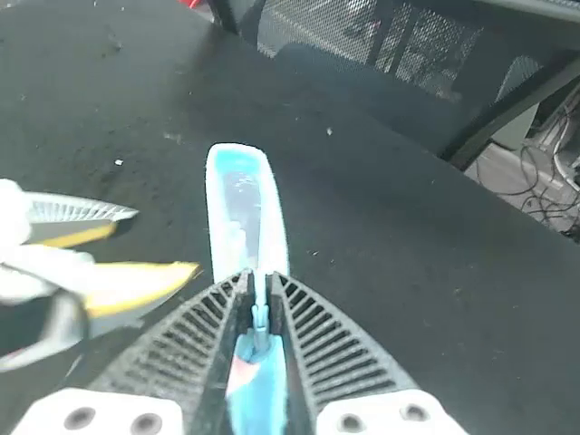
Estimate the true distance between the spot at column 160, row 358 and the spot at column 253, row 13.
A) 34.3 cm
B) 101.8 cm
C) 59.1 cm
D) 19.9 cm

C)

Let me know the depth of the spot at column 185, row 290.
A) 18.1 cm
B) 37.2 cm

B)

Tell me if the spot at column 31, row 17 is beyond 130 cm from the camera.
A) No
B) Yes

A)

